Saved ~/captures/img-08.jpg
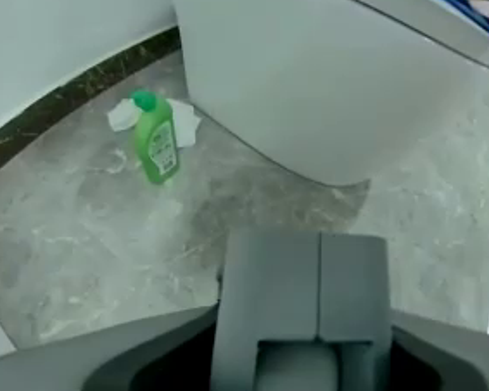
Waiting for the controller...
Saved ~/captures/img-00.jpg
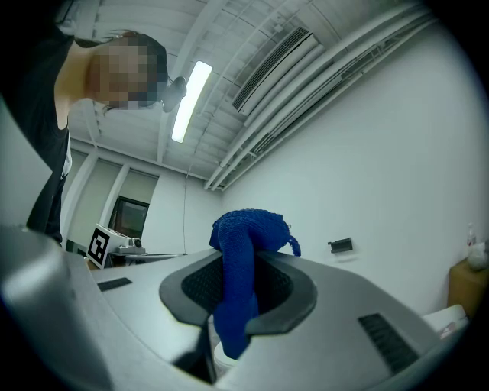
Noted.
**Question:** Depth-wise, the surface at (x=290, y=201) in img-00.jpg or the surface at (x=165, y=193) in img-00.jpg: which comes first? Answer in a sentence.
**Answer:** Between the surface at (x=290, y=201) in img-00.jpg and the surface at (x=165, y=193) in img-00.jpg, the one more in the foreground is the surface at (x=290, y=201) in img-00.jpg.

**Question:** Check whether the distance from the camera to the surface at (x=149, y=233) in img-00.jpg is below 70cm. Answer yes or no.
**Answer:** no

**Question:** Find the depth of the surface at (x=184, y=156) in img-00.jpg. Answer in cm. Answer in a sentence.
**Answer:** The camera sees the surface at (x=184, y=156) in img-00.jpg at a depth of 227.6cm.

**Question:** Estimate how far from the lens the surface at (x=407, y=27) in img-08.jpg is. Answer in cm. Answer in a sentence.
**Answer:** Along the camera's viewing axis, the surface at (x=407, y=27) in img-08.jpg is 27.1cm out.

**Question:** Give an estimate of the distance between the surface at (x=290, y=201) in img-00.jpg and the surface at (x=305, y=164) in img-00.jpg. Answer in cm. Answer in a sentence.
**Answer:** The distance separating the surface at (x=290, y=201) in img-00.jpg and the surface at (x=305, y=164) in img-00.jpg is roughly 47.1cm.

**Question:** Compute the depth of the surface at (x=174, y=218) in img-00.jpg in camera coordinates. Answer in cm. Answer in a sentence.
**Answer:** The picture puts the surface at (x=174, y=218) in img-00.jpg at a depth of 206.0cm.

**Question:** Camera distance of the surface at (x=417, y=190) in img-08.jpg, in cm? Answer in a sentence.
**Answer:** The distance from the camera to the surface at (x=417, y=190) in img-08.jpg is 68.2cm.

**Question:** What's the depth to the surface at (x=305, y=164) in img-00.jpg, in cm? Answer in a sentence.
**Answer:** The distance from the camera to the surface at (x=305, y=164) in img-00.jpg is 121.8cm.

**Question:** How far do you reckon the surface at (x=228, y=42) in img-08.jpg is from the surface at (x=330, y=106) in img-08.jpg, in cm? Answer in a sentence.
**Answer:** The direct distance between the surface at (x=228, y=42) in img-08.jpg and the surface at (x=330, y=106) in img-08.jpg works out to 24.4cm.

